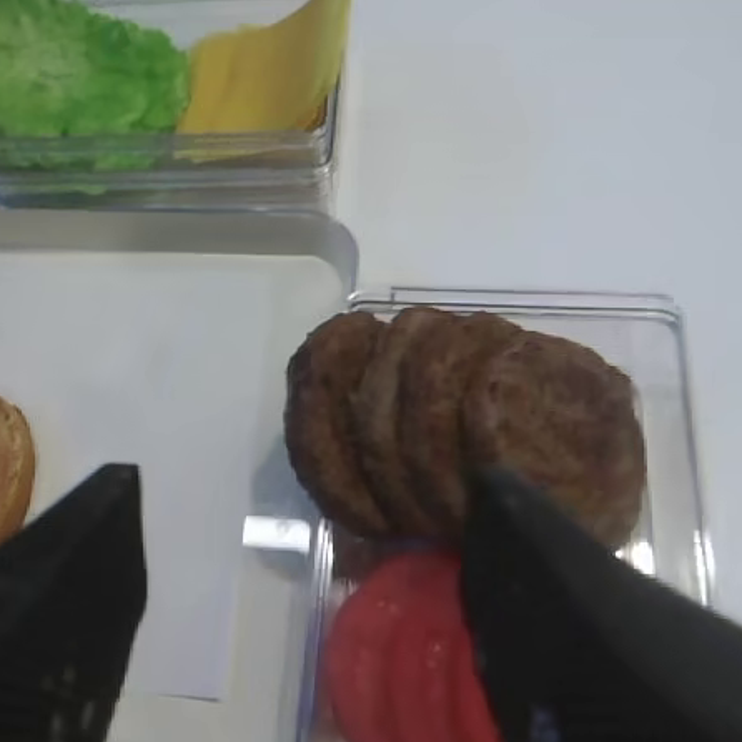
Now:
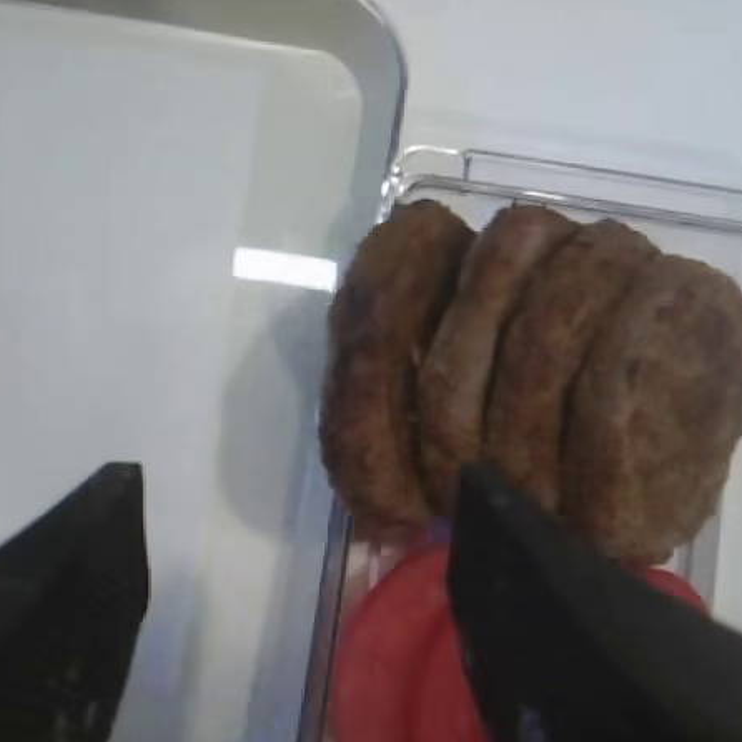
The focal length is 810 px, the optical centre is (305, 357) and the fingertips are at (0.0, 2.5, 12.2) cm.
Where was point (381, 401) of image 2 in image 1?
[323, 418]
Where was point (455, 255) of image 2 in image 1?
[374, 338]
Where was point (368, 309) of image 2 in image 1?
[307, 361]
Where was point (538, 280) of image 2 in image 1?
[423, 341]
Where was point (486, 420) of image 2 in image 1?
[400, 430]
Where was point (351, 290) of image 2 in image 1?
[300, 353]
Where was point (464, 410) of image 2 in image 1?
[384, 425]
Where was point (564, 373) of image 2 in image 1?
[451, 397]
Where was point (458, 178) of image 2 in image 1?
[386, 302]
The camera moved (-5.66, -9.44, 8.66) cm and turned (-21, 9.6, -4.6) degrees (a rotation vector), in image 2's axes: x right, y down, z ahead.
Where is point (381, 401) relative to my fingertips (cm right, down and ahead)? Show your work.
Same point in image 1: (323, 418)
Lens distortion: small
Corrected for the turn = (323, 418) rotated by (21, -9.6, 4.6) degrees = (190, 108)
Disparity in y = 108 - 401 = -293 px
Pixels from centre = 108 - 357 = -249 px
Depth = (focal length * move down - pixels from centre * move ahead) / disparity = (810 * (-9.44) - (-249) * 8.66) / (-293) = (-7646.4 - (-2156.34)) / (-293) = -5490.06 / (-293) = 18.7 cm
Right of the camera = (x - centre x) * depth / focal length = (381 - 305) * 18.7 / 810 = 1.8 cm
Down from the camera = (y - centre y) * depth / focal length = (401 - 357) * 18.7 / 810 = 1.0 cm
Offset = (right, down, depth) - fingertips = (1.8, 1.0, 18.7) - (0.0, 2.5, 12.2) = (1.8, -1.5, 6.5) cm
Between the fingers? no
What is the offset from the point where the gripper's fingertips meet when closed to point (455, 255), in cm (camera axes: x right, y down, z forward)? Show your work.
Same point in image 1: (374, 338)
Lens distortion: small
Corrected for the turn = (374, 338) rotated by (21, -9.6, 4.6) degrees = (251, 24)
Disparity in y = 24 - 255 = -231 px
Pixels from centre = 24 - 357 = -333 px
Depth = (focal length * move down - pixels from centre * move ahead) / disparity = (810 * (-9.44) - (-333) * 8.66) / (-231) = (-7646.4 - (-2883.78)) / (-231) = -4762.62 / (-231) = 20.6 cm
Right of the camera = (x - centre x) * depth / focal length = (455 - 305) * 20.6 / 810 = 3.8 cm
Down from the camera = (y - centre y) * depth / focal length = (255 - 357) * 20.6 / 810 = -2.6 cm
Offset = (right, down, depth) - fingertips = (3.8, -2.6, 20.6) - (0.0, 2.5, 12.2) = (3.8, -5.1, 8.4) cm
Between the fingers? no
